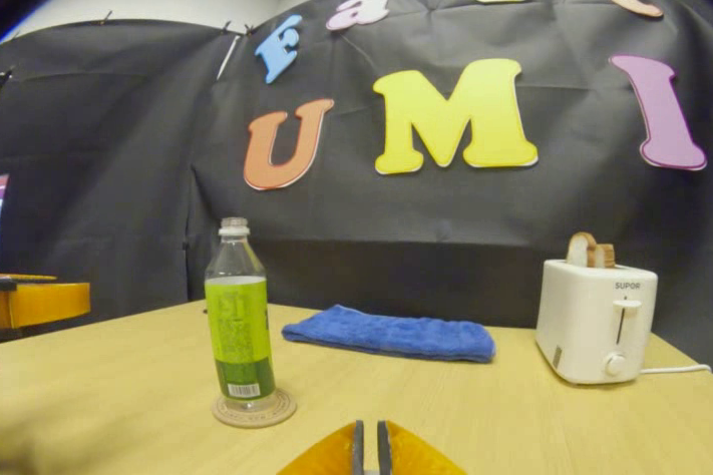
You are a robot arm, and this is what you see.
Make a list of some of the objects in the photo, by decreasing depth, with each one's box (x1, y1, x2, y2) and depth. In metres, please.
- orange letter: [244, 99, 334, 190], 0.813 m
- blue towel: [282, 306, 495, 363], 0.547 m
- yellow letter: [373, 59, 538, 174], 0.525 m
- white toaster: [536, 260, 658, 384], 0.307 m
- round wooden coaster: [213, 389, 297, 428], 0.296 m
- green labeled bottle: [205, 217, 276, 411], 0.255 m

